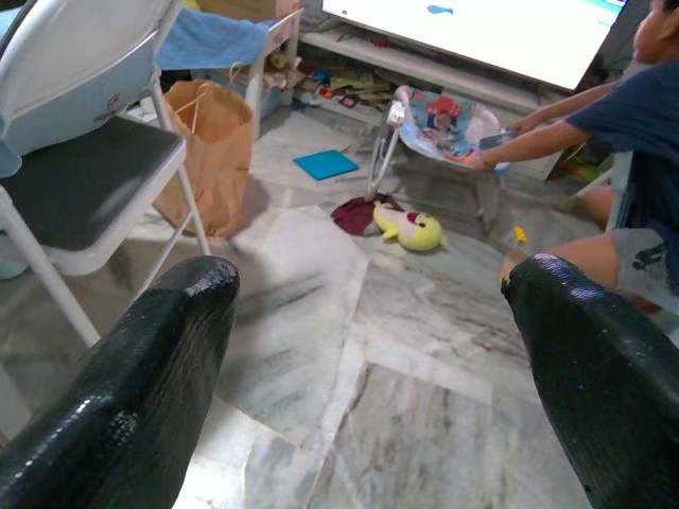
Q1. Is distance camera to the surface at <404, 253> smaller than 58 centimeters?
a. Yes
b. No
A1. b. No

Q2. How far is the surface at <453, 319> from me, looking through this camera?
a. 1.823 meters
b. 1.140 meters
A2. b. 1.140 meters

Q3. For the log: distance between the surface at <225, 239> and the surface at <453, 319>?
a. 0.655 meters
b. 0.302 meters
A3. a. 0.655 meters

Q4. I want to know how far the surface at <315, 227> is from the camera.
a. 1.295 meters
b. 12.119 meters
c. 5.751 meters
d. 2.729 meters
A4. a. 1.295 meters

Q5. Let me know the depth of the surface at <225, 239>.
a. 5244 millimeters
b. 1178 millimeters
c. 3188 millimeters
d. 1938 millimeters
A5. b. 1178 millimeters

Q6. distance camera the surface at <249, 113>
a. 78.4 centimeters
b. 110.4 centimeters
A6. b. 110.4 centimeters

